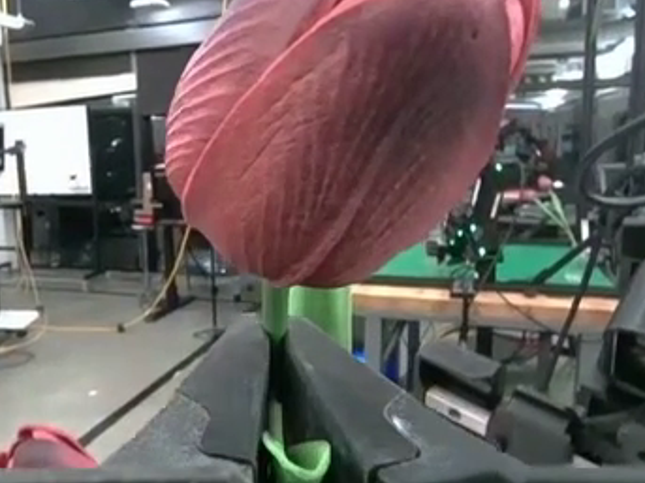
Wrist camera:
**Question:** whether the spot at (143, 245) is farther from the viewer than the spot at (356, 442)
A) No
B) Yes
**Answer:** B

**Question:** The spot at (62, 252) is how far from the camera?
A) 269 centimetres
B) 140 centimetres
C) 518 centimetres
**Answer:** C

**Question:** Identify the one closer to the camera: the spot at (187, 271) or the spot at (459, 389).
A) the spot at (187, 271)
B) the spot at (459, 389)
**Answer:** B

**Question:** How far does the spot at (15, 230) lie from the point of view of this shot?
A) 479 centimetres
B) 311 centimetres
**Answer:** A

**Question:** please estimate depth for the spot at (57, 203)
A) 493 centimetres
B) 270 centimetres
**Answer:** A

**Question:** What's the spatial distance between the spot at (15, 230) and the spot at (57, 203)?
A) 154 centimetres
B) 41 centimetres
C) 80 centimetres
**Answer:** B

